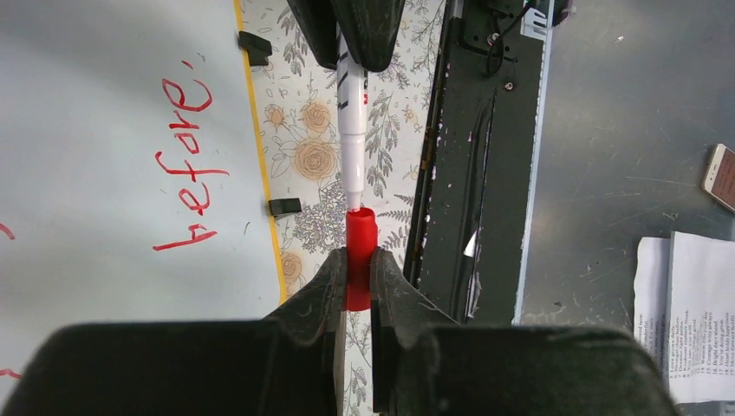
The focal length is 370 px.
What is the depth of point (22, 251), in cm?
16.7
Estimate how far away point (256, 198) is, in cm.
30.9
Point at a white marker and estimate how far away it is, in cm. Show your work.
Location: (350, 71)
Endpoints: (352, 58), (352, 210)
Size in the image = 210 - 58 = 152 px
Physical size ≈ 5.1 cm
Depth = focal length · physical size / size in the image = 370 · 5.1 / 152 = 12.4 cm
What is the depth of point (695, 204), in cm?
50.0
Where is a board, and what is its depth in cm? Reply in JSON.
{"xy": [139, 242], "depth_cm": 21.5}
